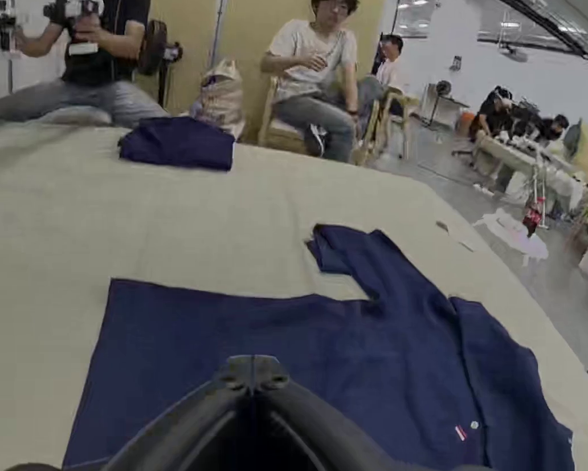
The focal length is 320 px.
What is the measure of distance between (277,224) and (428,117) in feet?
25.081

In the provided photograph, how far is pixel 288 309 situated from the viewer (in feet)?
1.476

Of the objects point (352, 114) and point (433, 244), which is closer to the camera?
point (433, 244)

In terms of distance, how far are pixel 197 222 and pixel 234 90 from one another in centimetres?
143.0

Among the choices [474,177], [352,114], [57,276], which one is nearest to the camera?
[57,276]

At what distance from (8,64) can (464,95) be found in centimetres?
864.3

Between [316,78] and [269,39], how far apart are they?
0.483 meters

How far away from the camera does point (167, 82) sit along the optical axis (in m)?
1.721

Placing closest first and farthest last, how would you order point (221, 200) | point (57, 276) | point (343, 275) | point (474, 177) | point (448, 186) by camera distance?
point (57, 276) < point (343, 275) < point (221, 200) < point (448, 186) < point (474, 177)

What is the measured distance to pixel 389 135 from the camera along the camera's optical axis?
3.530 meters

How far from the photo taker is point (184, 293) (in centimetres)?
43.1

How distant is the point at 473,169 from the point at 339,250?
444.0 cm

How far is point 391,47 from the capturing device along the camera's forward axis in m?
2.950

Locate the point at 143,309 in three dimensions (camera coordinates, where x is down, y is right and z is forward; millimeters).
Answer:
(99, -194, 387)

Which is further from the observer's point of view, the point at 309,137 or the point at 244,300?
the point at 309,137

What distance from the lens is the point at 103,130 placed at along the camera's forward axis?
951 millimetres

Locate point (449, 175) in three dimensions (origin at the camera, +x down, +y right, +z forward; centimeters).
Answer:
(-65.8, 180.2, 344.8)

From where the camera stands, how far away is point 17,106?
91.3 centimetres

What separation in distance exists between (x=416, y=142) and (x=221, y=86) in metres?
3.839

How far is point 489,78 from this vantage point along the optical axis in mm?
6788

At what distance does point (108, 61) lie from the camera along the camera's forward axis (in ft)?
3.398

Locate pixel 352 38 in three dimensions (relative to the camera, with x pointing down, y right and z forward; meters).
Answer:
(-1.071, 0.352, 1.554)

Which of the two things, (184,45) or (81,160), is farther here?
(184,45)
